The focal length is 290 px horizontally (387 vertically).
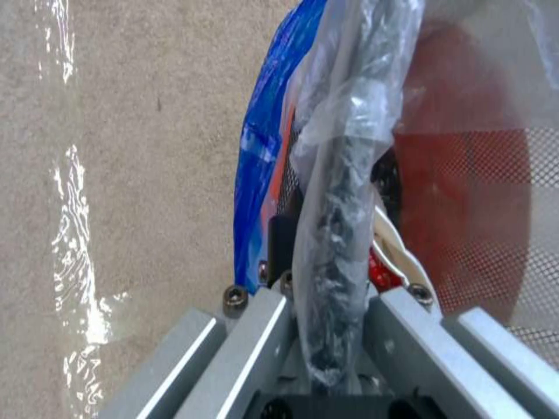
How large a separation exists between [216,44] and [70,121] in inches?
8.62

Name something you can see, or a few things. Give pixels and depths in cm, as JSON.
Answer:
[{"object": "trash bin", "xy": [466, 192], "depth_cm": 22.1}]

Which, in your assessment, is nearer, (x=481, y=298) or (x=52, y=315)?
(x=481, y=298)

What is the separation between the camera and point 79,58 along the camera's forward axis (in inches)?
14.97

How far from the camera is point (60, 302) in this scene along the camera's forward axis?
0.34 m

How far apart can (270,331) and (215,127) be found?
0.38 meters

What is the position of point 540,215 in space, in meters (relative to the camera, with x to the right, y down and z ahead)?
(0.169, 0.004, 0.184)

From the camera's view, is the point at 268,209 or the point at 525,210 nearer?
the point at 268,209

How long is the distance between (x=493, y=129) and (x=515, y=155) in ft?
0.07

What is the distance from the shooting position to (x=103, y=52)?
1.282ft

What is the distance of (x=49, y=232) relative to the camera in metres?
0.35

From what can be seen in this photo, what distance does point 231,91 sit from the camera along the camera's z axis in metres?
0.44

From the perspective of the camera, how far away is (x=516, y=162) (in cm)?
19.0

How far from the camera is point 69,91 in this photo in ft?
1.22

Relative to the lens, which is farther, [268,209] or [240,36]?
[240,36]

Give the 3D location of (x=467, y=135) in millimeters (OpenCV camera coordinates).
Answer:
(142, -41, 212)

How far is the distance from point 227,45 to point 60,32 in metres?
0.22

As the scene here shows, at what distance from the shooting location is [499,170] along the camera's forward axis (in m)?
0.20
